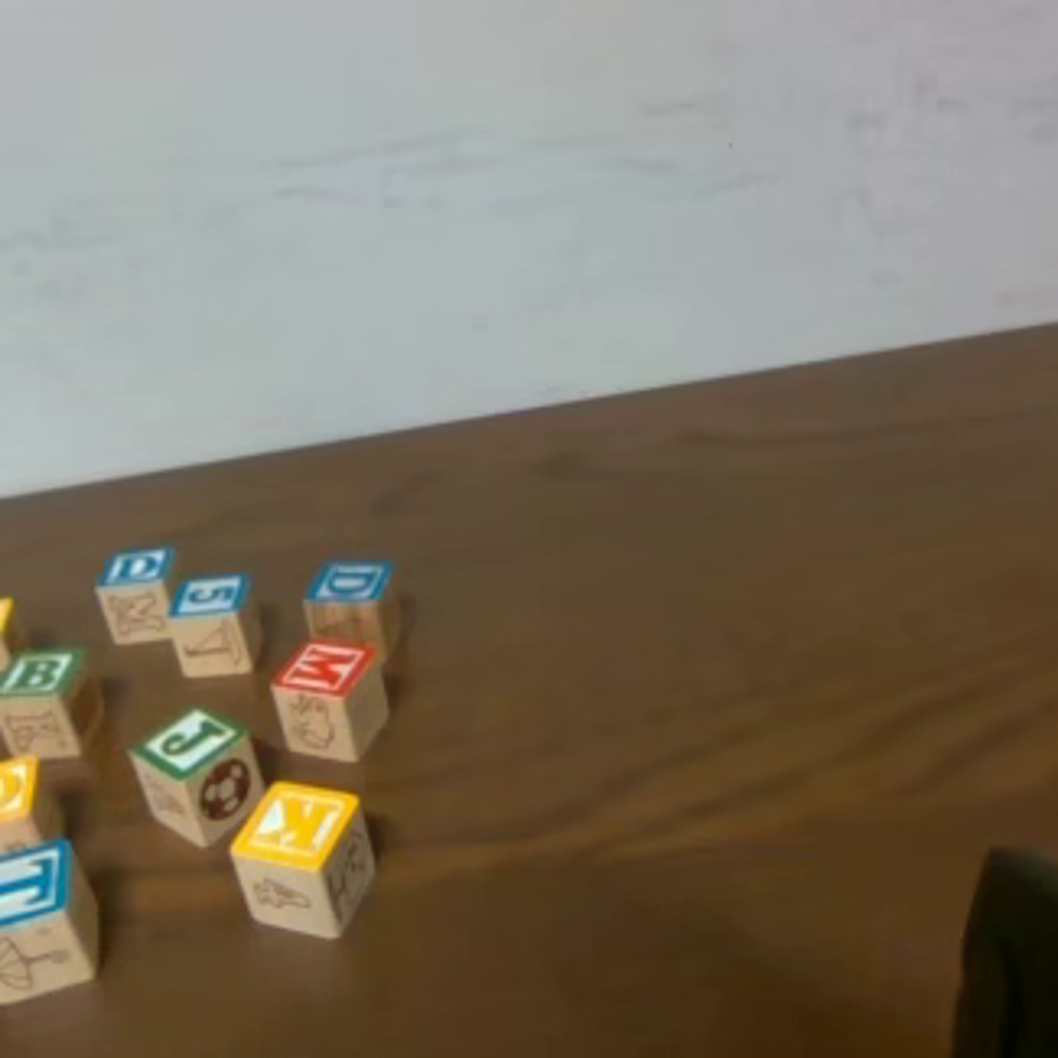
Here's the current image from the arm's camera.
Question: After a 90-degree counterclockwise rotation of the image, is the block located at [304, 848] positioned below or above the yellow-faced cube located at [1, 815]?
Answer: above

Question: After a horizontal mirror of the image, is the block located at [304, 848] found to the right or left of the yellow-faced cube located at [1, 815]?
Answer: left

